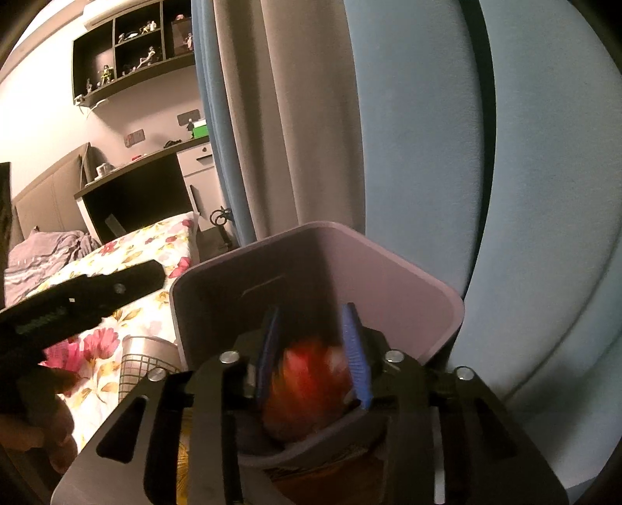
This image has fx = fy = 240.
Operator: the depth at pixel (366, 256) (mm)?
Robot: 285 millimetres.
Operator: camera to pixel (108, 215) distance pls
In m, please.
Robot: 1.195 metres.
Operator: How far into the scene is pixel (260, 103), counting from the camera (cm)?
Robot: 31.8 centimetres.
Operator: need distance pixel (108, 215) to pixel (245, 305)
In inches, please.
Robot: 62.3 inches.
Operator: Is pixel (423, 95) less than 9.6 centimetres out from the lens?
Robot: No.
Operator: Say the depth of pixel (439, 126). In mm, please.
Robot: 140 millimetres.
